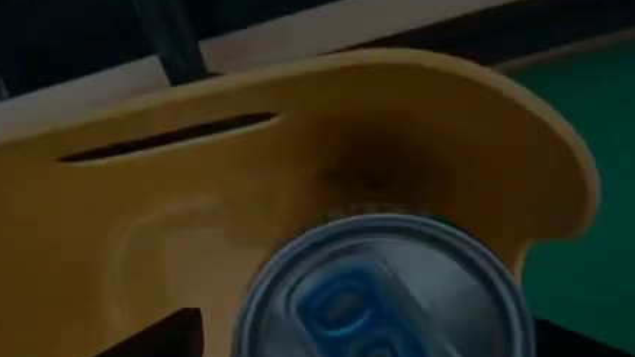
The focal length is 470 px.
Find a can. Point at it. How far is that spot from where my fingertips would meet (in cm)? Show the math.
Where the fingertips would meet: at (340, 330), depth ≈ 11.0 cm
Can: at (385, 340), depth ≈ 7.6 cm
Forward = object depth - fingertip depth = 7.6 - 11.0 = -3.4 cm
Right of the fingertips ≈ 0.4 cm
Down from the fingertips ≈ -0.4 cm
Straight-line distance = √(forward² + right² + down²) = √((-3.4)² + 0.4² + (-0.4)²) = 3.4 cm
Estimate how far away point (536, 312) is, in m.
0.22
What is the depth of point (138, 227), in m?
0.20
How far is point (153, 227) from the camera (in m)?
0.20
